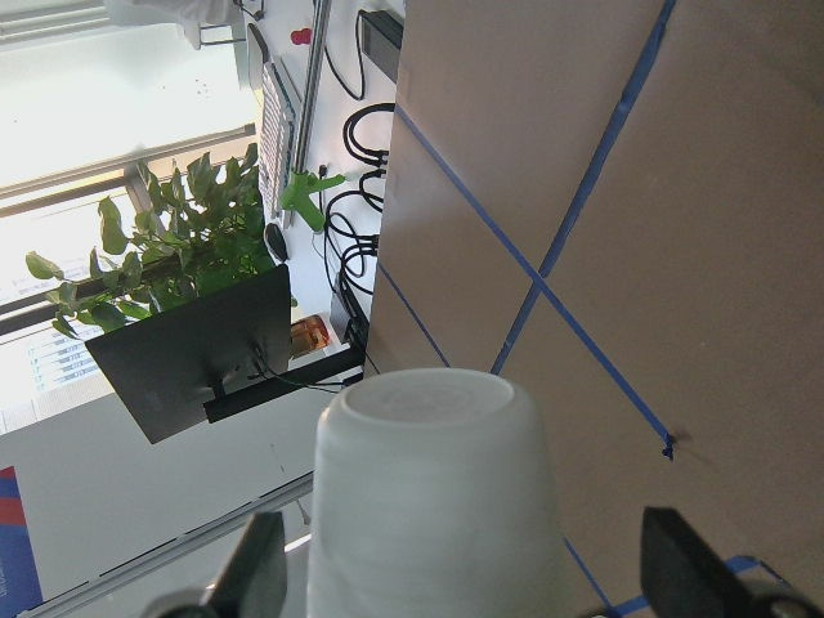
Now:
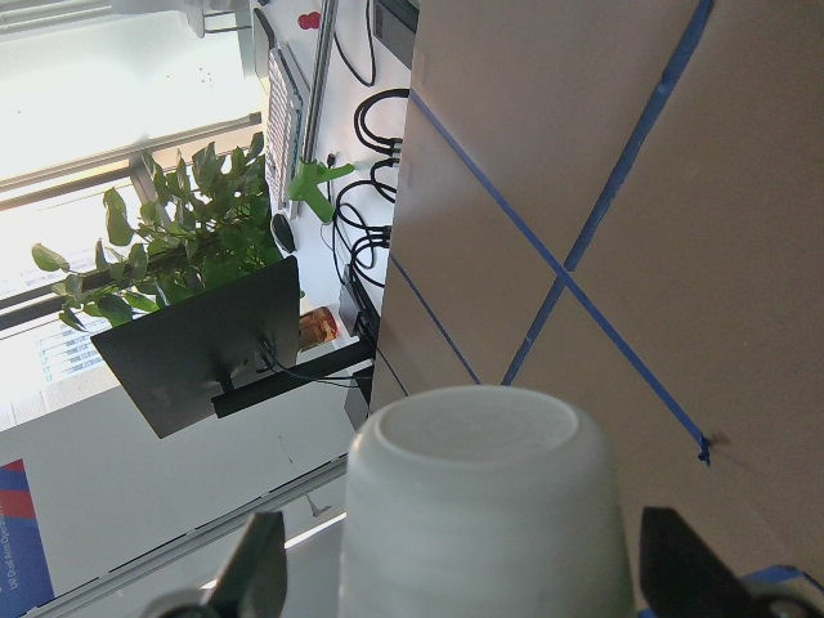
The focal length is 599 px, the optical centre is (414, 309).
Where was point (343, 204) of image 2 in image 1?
[333, 213]
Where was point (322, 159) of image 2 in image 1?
[314, 169]
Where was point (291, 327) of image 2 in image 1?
[283, 334]
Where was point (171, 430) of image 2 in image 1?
[164, 435]
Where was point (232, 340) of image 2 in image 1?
[224, 346]
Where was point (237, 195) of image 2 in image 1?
[232, 204]
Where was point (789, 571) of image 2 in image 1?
[749, 560]
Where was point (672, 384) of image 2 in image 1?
[638, 384]
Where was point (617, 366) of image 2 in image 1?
[588, 368]
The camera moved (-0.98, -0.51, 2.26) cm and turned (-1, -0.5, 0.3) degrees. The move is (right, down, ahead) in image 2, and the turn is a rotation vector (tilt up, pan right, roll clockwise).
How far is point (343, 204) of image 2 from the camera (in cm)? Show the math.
In image 1: (333, 213)
Lens distortion: small
With the camera's turn undone = (333, 213) rotated by (1, 0.5, -0.3) degrees = (338, 203)
Parallax in x = 338 - 343 = -5 px, too small to triangulate
Depth by eye ≈ 108.5 cm
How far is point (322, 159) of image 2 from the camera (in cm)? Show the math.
In image 1: (314, 169)
Lens distortion: small
With the camera's turn undone = (314, 169) rotated by (1, 0.5, -0.3) degrees = (318, 159)
Parallax in x = 318 - 322 = -4 px, too small to triangulate
Depth by eye ≈ 110.9 cm
